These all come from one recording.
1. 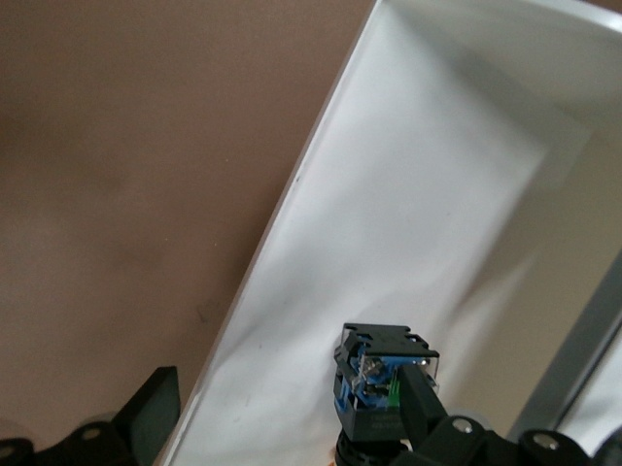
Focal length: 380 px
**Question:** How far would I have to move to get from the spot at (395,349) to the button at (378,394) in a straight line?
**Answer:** 0.019 metres.

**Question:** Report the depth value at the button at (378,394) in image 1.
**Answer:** 0.147 metres.

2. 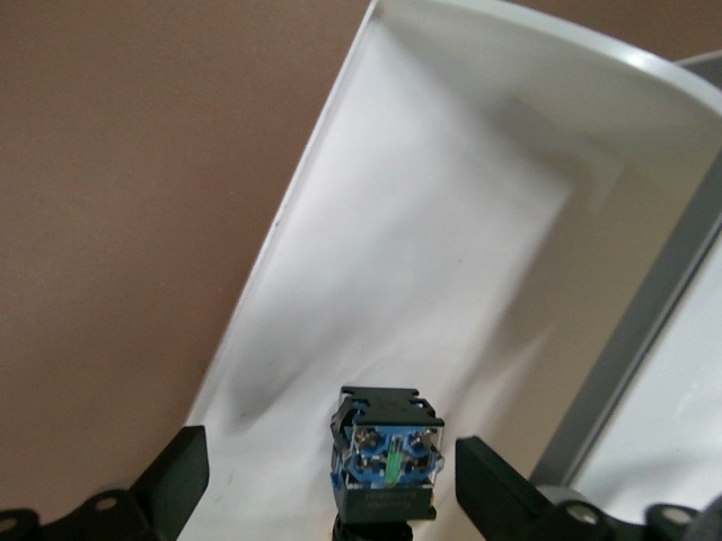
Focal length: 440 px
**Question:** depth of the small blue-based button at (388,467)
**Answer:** 0.149 metres.

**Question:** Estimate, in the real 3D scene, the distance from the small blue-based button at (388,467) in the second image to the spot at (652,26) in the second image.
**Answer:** 0.458 metres.

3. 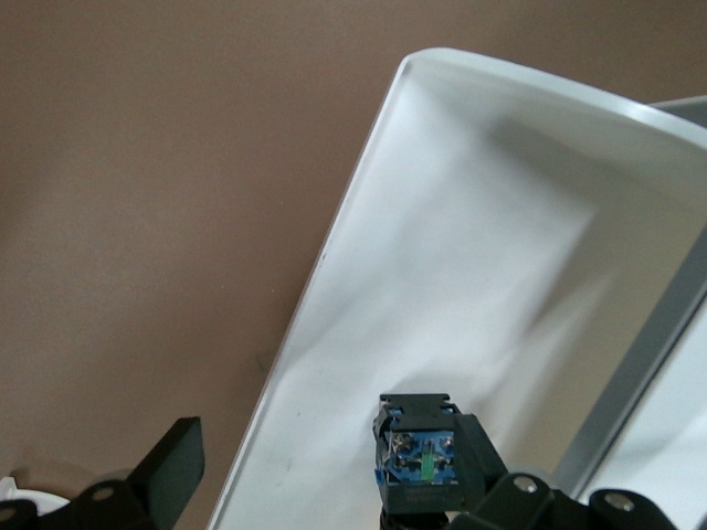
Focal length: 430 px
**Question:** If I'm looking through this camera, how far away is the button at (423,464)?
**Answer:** 0.167 metres.

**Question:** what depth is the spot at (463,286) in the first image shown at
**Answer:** 0.177 metres.

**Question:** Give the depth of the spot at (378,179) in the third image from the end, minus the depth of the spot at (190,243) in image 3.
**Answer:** -0.221 metres.

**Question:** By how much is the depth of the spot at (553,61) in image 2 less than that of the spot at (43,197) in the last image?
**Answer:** 0.229 metres.

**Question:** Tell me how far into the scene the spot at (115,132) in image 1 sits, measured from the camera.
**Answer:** 0.323 metres.

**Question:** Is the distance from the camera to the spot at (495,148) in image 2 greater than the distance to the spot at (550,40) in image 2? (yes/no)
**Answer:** Yes.

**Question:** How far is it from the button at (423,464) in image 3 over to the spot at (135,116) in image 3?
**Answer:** 0.336 metres.

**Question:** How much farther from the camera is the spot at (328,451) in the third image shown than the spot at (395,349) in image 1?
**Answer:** 0.046 metres.

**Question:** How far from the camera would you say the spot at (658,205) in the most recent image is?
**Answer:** 0.177 metres.

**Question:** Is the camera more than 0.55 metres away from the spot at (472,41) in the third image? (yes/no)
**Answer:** No.

